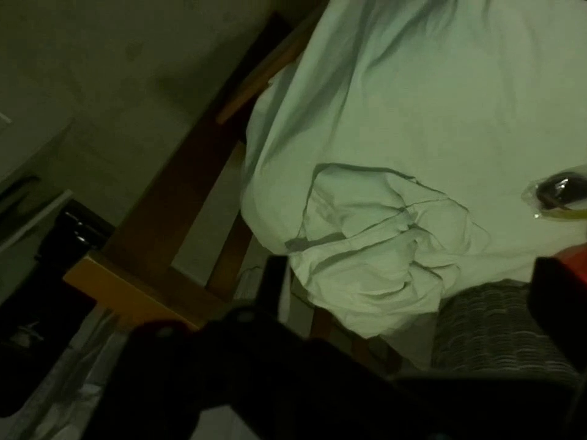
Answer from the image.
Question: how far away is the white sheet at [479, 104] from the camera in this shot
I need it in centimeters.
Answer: 46.4

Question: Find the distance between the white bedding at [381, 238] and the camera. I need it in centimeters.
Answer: 54.9

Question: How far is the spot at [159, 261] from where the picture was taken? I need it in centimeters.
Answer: 57.5

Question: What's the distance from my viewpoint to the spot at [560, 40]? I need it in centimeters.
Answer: 41.4

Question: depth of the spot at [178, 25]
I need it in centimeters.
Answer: 125.1

